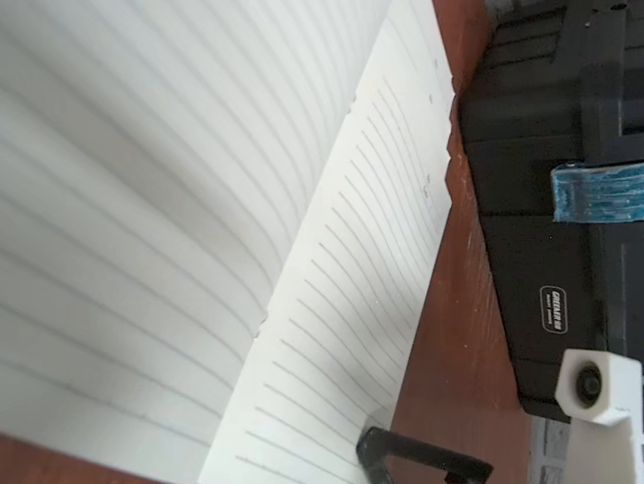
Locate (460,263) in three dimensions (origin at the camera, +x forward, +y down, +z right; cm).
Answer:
(38.2, 1.7, 11.1)

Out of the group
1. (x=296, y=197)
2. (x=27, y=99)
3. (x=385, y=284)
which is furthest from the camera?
(x=385, y=284)

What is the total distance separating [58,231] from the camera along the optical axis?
0.12 meters

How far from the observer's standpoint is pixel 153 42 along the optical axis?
13.1cm

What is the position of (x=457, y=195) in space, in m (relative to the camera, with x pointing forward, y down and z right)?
(0.370, -0.033, 0.105)

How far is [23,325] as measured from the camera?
119 millimetres

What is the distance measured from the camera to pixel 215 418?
163mm

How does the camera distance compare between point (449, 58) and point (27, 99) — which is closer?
point (27, 99)

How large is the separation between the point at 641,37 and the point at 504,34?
0.408ft

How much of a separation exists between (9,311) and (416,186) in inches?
8.74

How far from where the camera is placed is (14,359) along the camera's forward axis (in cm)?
11.8

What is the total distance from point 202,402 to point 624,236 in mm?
330

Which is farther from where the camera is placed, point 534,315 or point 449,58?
point 534,315

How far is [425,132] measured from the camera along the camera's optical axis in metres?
0.30

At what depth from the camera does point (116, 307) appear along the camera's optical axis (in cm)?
13.5

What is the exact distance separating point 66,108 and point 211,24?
4.8cm

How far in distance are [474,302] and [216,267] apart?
30.5 cm

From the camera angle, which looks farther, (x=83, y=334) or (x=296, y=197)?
(x=296, y=197)

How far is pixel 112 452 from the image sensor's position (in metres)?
0.14

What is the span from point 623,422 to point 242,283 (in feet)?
0.59

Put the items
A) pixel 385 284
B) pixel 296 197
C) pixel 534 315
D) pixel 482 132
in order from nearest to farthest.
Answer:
pixel 296 197 → pixel 385 284 → pixel 482 132 → pixel 534 315

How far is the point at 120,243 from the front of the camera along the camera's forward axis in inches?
5.20

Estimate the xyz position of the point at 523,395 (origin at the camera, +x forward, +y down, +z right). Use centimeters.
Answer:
(54.6, 16.5, 23.1)
